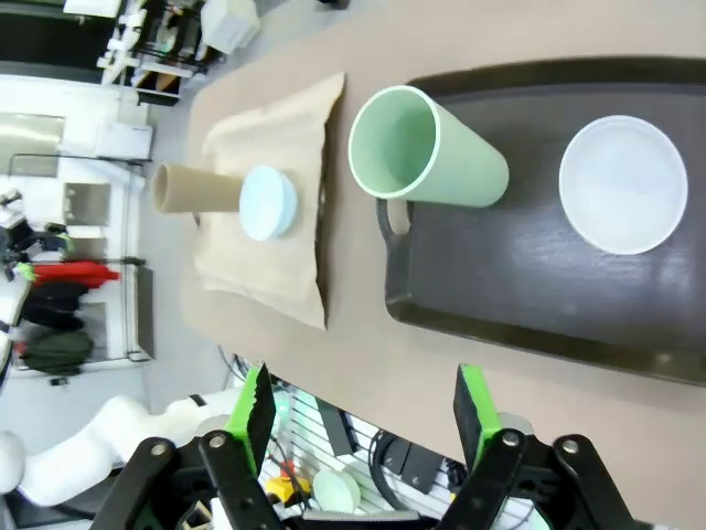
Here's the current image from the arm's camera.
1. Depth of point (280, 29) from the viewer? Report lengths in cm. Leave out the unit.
202.7
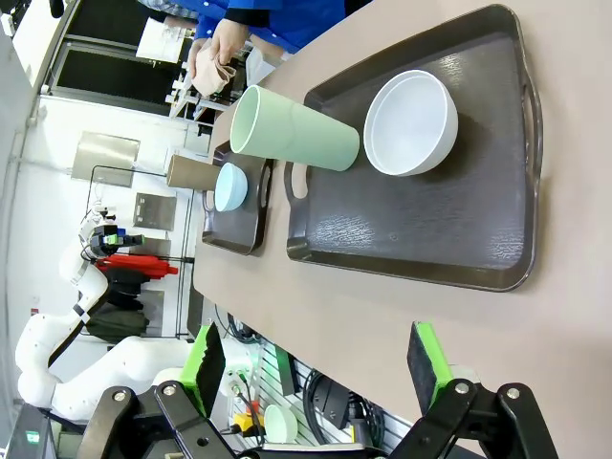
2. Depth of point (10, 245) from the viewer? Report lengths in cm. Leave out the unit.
307.3
